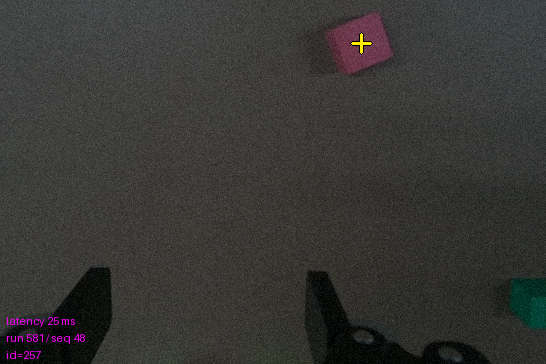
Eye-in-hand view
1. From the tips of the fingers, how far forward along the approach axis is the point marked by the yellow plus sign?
38.9 centimetres.
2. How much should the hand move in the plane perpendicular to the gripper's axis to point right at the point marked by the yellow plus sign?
Right by 16.5 centimetres; up by 14.5 centimetres.
